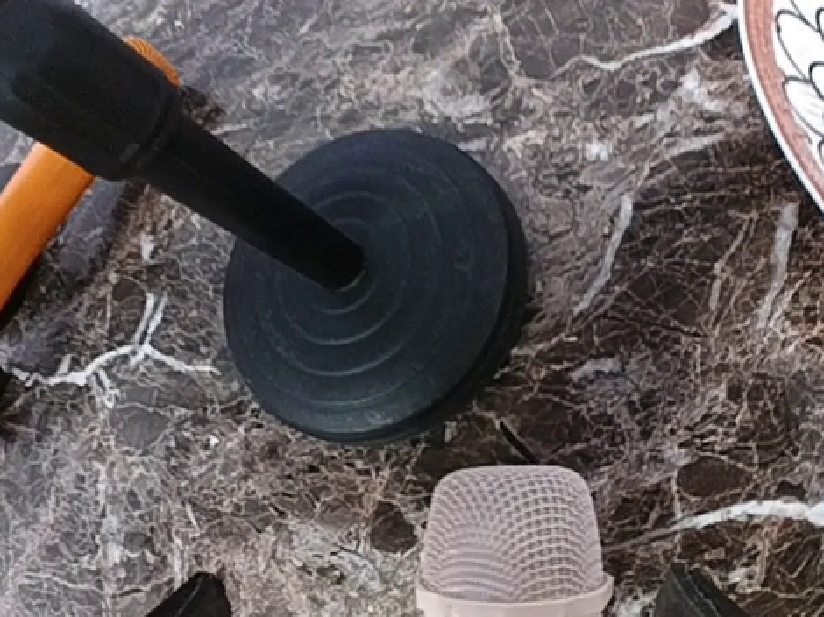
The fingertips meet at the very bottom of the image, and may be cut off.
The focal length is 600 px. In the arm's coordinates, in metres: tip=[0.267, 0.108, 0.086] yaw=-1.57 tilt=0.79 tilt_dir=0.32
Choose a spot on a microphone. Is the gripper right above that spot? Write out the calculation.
Microphone: at (516, 586)
Spot straight below the gripper: (491, 582)
Offset right in the picture ≈ 0.006 m
Offset up in the picture ≈ -0.001 m
Picture right, in the arm's axes = (cos(yaw), sin(yaw)) = (cos(-1.57), sin(-1.57)) = (0.001, -1.000)
Picture up, in the arm's axes = (-sin(yaw), cos(yaw)) = (1.000, 0.001)
Move = offset right · picture right + offset up · picture up = 0.006 · (0.001, -1.000) + (-0.001) · (1.000, 0.001) = (-0.001, -0.006) m
New position = tip + move = (0.267, 0.108) + (-0.001, -0.006) = (0.266, 0.102) m
Distance to move = √((-0.001)² + (-0.006)²) = 0.006 m
Lined up (within 0.02 m)? 0.006 < 0.02, so yes
